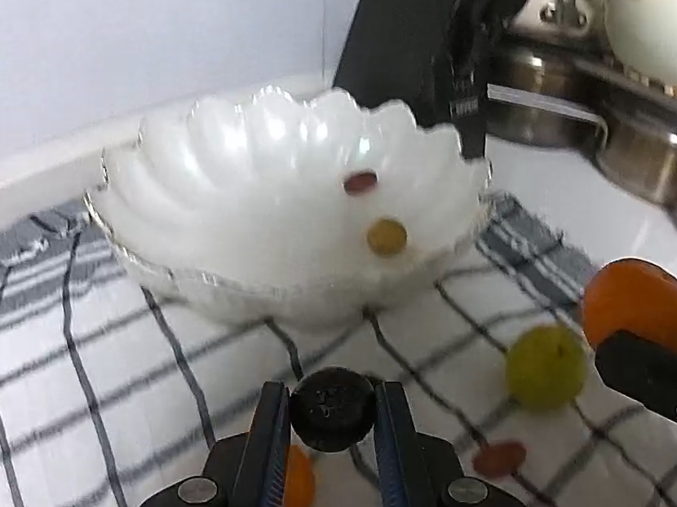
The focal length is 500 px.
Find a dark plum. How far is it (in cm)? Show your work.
Position in the image: (331, 407)
Edges: (333, 367), (333, 453)
Size in pixels = 453 - 367 = 86 px
Physical size: about 2.2 cm
Distance = focal length * physical size / size in pixels = 500 * 2.2 / 86 = 12.8 cm
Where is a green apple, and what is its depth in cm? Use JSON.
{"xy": [545, 367], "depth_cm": 24.4}
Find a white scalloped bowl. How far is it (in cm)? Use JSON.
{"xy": [255, 172], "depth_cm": 44.0}
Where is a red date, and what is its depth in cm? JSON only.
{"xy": [500, 455], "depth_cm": 23.0}
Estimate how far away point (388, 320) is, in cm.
31.8
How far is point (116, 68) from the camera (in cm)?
40.0
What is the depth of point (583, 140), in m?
0.550
